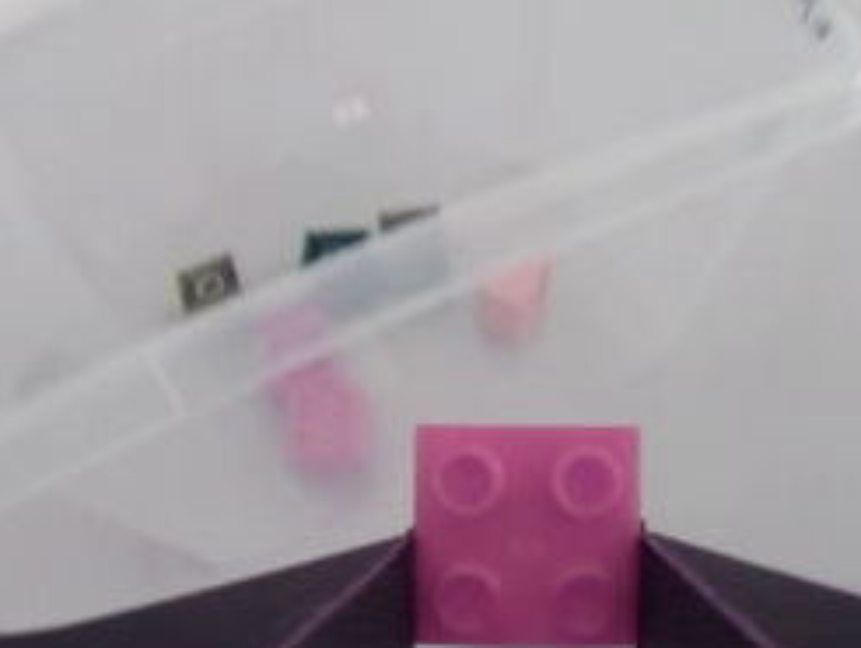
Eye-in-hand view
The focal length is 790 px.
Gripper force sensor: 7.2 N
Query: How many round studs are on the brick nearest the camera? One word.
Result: Four
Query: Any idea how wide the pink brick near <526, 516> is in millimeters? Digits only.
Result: 30
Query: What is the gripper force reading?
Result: 7.2 N
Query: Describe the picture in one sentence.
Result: A dark gripper holds a magenta toy brick with studs, while several small blocks in pink, salmon and dark colours lie blurred in the background around and behind translucent plastic.
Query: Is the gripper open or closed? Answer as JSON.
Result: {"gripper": "closed"}
